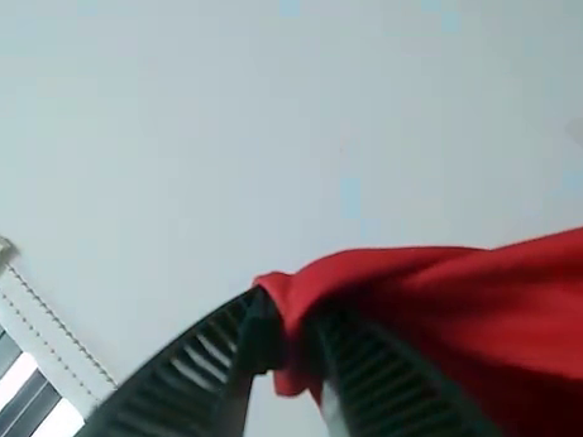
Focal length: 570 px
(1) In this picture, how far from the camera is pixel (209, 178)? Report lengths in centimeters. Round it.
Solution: The camera is 69cm from pixel (209, 178).
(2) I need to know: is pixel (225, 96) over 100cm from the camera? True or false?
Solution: False
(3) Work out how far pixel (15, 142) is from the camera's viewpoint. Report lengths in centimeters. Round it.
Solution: About 77cm.
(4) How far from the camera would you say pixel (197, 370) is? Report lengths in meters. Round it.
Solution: Roughly 0.10m.
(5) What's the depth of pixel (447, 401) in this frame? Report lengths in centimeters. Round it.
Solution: That's 9cm.
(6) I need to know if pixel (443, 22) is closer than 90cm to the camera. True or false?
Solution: True
